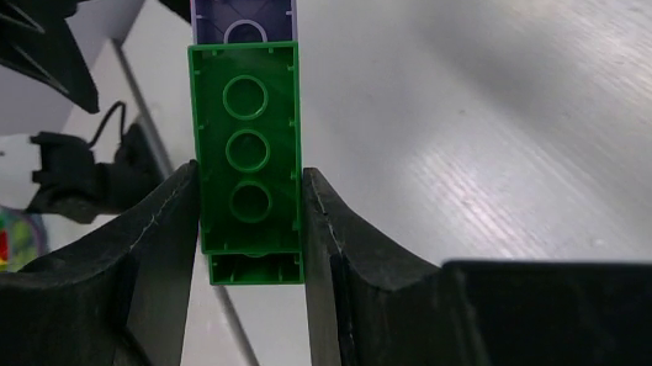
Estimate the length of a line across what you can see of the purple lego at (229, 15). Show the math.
Real span ~ 3.1 cm
Opposite edges: (191, 17), (296, 13)
Apparent span = sqrt((296 - 191)**2 + (17 - 13)**2) = 105 px
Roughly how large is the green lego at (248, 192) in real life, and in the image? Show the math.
Real span ~ 7.3 cm
Opposite edges: (243, 43), (251, 282)
Apparent span = sqrt((251 - 243)**2 + (282 - 43)**2) = 239 px
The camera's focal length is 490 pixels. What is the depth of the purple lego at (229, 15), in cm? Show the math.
Depth = focal length * real span / apparent span = 490 * 3.1 / 105 = 14.5 cm
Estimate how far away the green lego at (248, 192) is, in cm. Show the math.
Depth = focal length * real span / apparent span = 490 * 7.3 / 239 = 15.0 cm
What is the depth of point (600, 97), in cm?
26.2
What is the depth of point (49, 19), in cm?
18.7
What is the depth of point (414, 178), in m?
0.339
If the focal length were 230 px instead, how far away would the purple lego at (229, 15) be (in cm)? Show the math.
Depth = focal length * real span / apparent span = 230 * 3.1 / 105 = 6.8 cm
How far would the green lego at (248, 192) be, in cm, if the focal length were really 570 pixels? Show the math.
Depth = focal length * real span / apparent span = 570 * 7.3 / 239 = 17.4 cm
